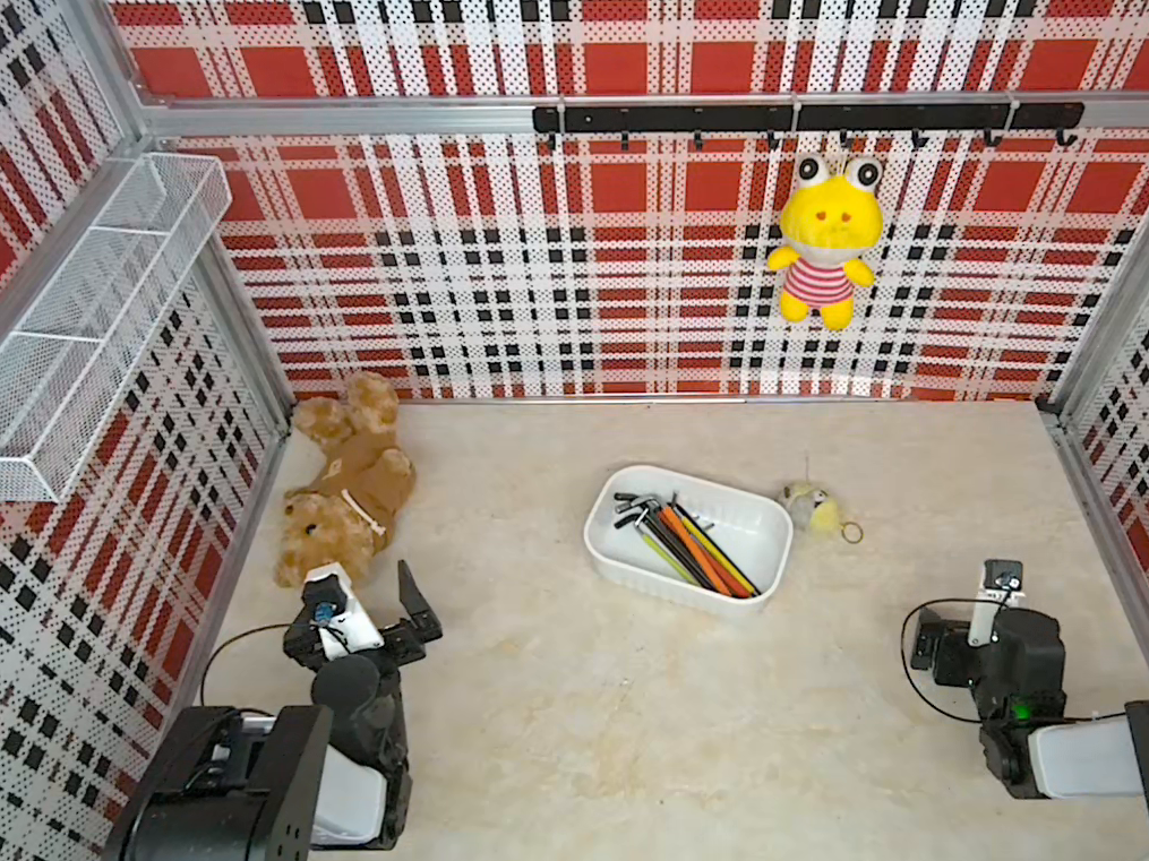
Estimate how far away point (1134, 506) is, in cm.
112.0
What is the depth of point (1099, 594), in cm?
104.5
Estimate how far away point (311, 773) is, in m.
0.512
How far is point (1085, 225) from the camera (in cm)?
105.2
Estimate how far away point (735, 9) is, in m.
0.850
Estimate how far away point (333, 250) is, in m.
1.085
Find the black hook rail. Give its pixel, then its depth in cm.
(771, 119), 90.4 cm
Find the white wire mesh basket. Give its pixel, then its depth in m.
(20, 435), 0.695 m
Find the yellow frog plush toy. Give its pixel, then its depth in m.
(830, 216), 0.930 m
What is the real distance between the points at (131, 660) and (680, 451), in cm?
72.0
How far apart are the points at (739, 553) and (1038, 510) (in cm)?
41.2
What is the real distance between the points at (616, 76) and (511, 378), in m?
0.501
